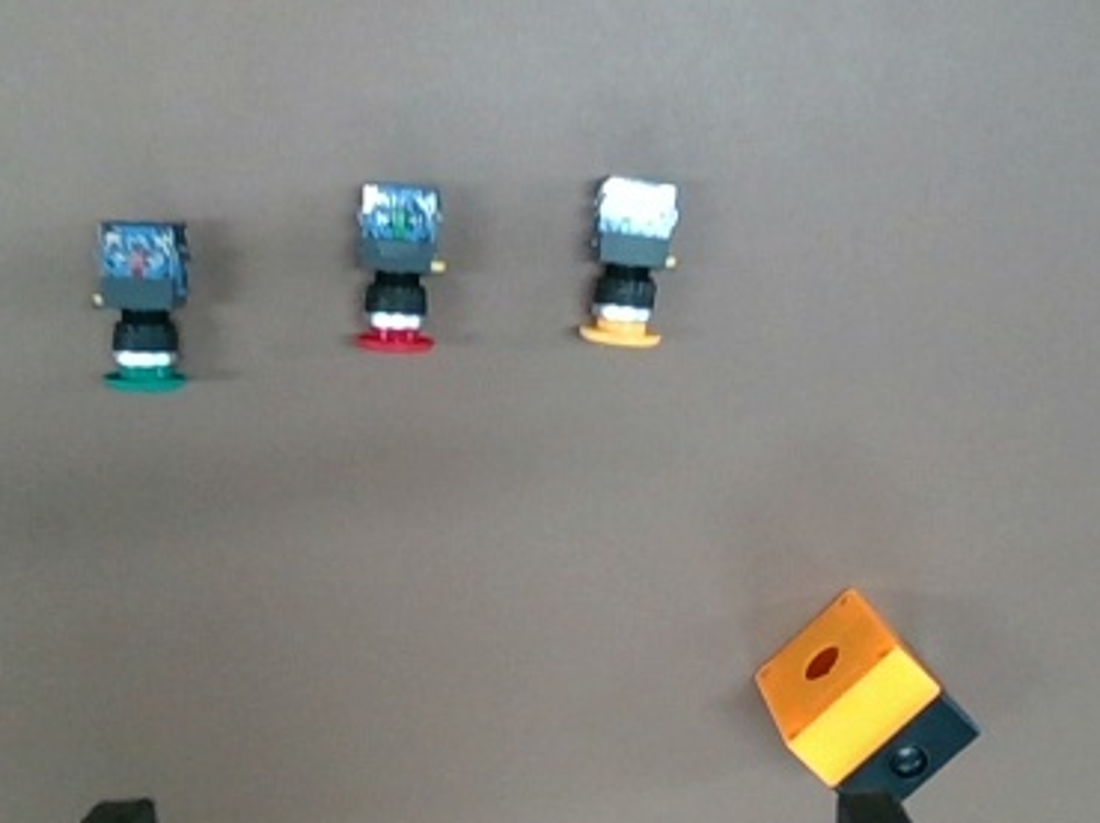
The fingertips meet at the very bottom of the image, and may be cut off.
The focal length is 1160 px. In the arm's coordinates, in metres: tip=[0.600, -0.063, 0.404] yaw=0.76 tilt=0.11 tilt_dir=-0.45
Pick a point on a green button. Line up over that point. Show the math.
Green button: pixel (147, 298)
Going straight down, the gripper lands at: (511, 335)
Offset right in the picture ≈ -0.165 m
Offset up in the picture ≈ 0.026 m
Picture right, in the arm's axes = (cos(yaw), sin(yaw)) = (cos(0.76), sin(0.76)) = (0.725, 0.689)
Picture up, in the arm's axes = (-sin(yaw), cos(yaw)) = (-0.689, 0.725)
Move = offset right · picture right + offset up · picture up = -0.165 · (0.725, 0.689) + 0.026 · (-0.689, 0.725) = (-0.138, -0.095) m
Target = tip + move = (0.600, -0.063) + (-0.138, -0.095) = (0.462, -0.158) m
Distance to move = √((-0.138)² + (-0.095)²) = 0.168 m
Lined up before the move (within 0.02 m)? 0.168 ≥ 0.02, so no
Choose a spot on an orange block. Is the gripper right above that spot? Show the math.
Orange block: pixel (854, 687)
Going straight down, the gripper lands at: (511, 335)
Offset right in the picture ≈ 0.158 m
Offset up in the picture ≈ -0.160 m
Picture right, in the arm's axes = (cos(yaw), sin(yaw)) = (cos(0.76), sin(0.76)) = (0.725, 0.689)
Picture up, in the arm's axes = (-sin(yaw), cos(yaw)) = (-0.689, 0.725)
Move = offset right · picture right + offset up · picture up = 0.158 · (0.725, 0.689) + (-0.160) · (-0.689, 0.725) = (0.225, -0.007) m
Target = tip + move = (0.600, -0.063) + (0.225, -0.007) = (0.825, -0.070) m
Distance to move = √(0.225² + (-0.007)²) = 0.225 m
Lined up (within 0.02 m)? 0.225 ≥ 0.02, so no
